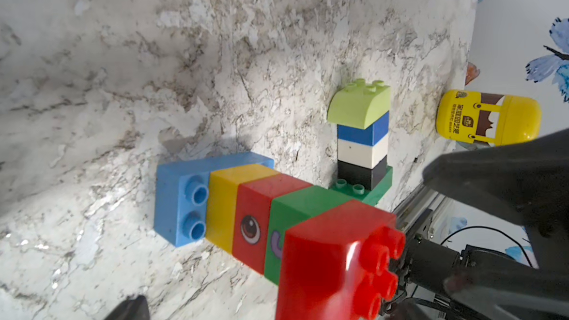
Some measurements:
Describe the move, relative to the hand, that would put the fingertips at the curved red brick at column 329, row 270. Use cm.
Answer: Right by 2.0 cm, up by 0.5 cm, forward by 1.0 cm
